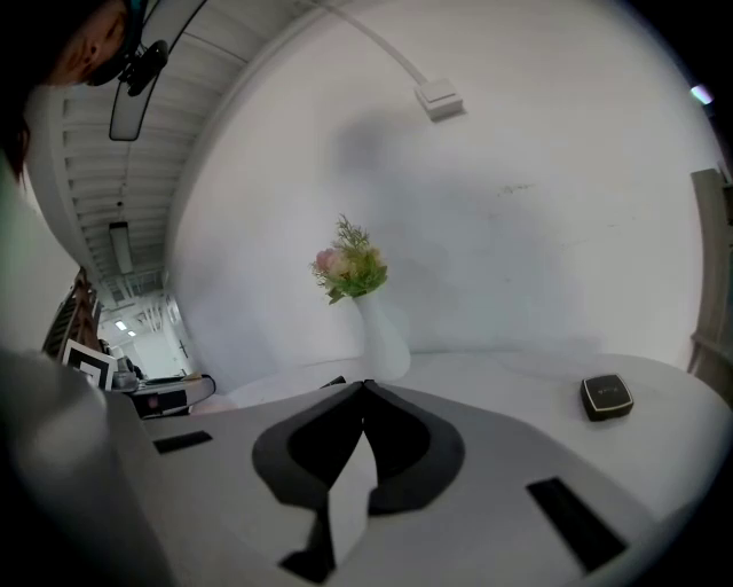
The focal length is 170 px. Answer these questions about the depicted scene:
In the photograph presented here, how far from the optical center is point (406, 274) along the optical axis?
0.410 meters

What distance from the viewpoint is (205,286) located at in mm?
935

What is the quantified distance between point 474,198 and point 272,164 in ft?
2.125

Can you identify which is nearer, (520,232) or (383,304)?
(520,232)

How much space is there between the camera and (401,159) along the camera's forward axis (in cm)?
34.2

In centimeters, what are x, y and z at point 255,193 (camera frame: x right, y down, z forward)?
(-42.5, -39.4, 54.5)

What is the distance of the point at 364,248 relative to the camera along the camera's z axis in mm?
260

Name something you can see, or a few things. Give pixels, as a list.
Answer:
- black square box (606, 396)

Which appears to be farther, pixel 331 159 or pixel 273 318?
pixel 273 318

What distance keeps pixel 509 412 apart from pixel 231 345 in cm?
131.6

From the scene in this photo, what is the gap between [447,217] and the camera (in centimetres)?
34.1

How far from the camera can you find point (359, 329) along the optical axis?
500mm

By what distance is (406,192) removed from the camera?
0.360m

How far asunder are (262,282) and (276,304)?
10.9 centimetres

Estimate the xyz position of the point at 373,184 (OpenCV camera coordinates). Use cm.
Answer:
(1.8, -27.4, 38.3)

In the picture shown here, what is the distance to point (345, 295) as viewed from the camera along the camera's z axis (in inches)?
13.20

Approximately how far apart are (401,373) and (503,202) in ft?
1.396

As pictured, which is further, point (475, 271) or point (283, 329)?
point (283, 329)
